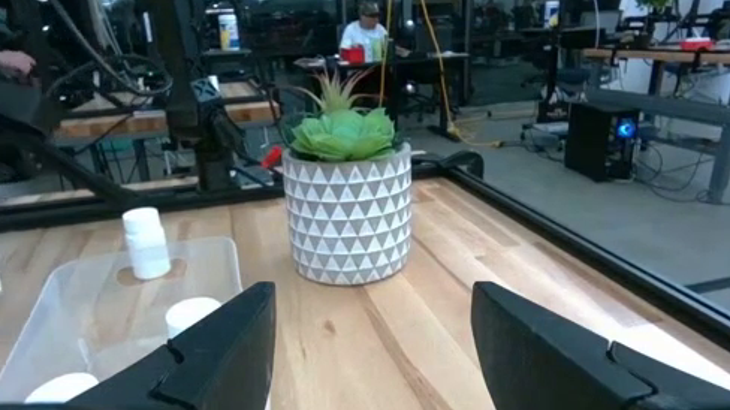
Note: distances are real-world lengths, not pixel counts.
est. distance the spot at pixel (334, 53) to the spot at pixel (174, 376) = 4.24 m
lens-to-spot at pixel (551, 99) distance = 4.27 m
shallower of the spot at pixel (174, 376) and the spot at pixel (506, 3) = the spot at pixel (174, 376)
the spot at pixel (341, 121) distance to camera = 0.47 m
nearer item, the spot at pixel (649, 8) vs the spot at pixel (322, 29) = the spot at pixel (649, 8)
estimated 3D distance, the spot at pixel (551, 99) to the spot at pixel (341, 121) = 4.21 m
